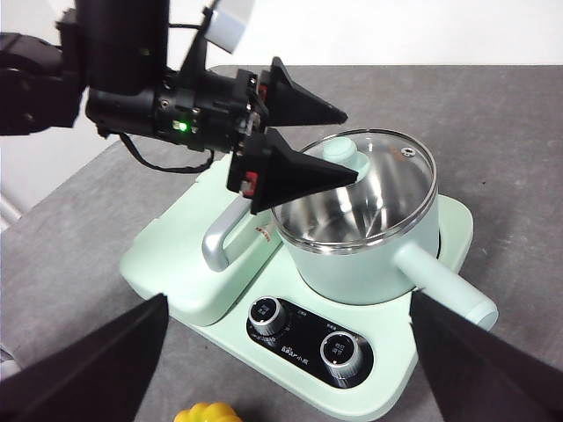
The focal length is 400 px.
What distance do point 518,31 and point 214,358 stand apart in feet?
2.174

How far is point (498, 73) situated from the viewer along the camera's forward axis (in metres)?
0.662

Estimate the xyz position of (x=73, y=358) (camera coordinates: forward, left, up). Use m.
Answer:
(0.083, 0.045, -0.031)

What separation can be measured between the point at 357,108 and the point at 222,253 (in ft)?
1.409

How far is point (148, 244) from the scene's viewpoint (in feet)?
1.572

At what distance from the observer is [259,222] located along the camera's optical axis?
440 millimetres

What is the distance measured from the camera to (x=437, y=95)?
672 mm

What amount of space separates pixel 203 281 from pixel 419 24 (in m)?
0.599

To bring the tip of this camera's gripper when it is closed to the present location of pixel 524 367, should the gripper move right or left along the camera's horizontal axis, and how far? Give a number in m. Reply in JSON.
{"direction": "right", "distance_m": 0.045}

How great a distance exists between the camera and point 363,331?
357 mm

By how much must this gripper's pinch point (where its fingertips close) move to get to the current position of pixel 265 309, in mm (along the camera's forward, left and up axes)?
(258, 23, -66)

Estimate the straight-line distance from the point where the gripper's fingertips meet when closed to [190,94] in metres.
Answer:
0.202

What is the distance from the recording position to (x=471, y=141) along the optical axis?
22.40 inches

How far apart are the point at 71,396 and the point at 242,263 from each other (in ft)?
1.124

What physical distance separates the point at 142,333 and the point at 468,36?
74.8 cm

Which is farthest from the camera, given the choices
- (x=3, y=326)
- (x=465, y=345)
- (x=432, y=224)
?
(x=3, y=326)

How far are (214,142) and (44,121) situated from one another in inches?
4.59

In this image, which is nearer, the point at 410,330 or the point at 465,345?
the point at 465,345

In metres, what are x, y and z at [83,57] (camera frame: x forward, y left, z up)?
(0.259, 0.134, 0.099)

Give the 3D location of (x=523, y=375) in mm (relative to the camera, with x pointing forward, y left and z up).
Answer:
(75, -44, -31)

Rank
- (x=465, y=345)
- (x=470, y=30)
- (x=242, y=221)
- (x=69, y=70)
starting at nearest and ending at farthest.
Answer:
1. (x=465, y=345)
2. (x=69, y=70)
3. (x=242, y=221)
4. (x=470, y=30)

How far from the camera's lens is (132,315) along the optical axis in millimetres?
105

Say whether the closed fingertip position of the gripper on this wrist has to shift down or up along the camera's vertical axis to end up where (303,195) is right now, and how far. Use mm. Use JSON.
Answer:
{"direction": "up", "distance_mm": 41}

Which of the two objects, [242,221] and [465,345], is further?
[242,221]

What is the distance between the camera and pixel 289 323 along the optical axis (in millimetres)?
382

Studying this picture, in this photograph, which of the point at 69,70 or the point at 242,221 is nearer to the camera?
the point at 69,70

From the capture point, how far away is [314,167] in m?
0.296
